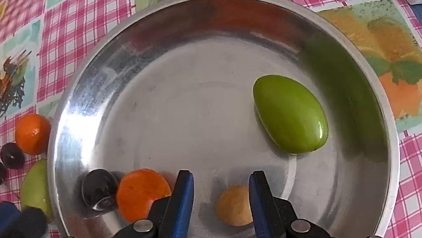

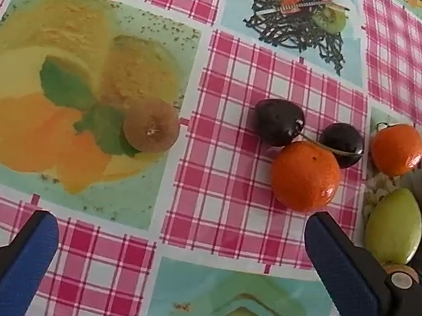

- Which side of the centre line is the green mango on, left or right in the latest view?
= right
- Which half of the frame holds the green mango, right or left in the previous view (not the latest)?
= left
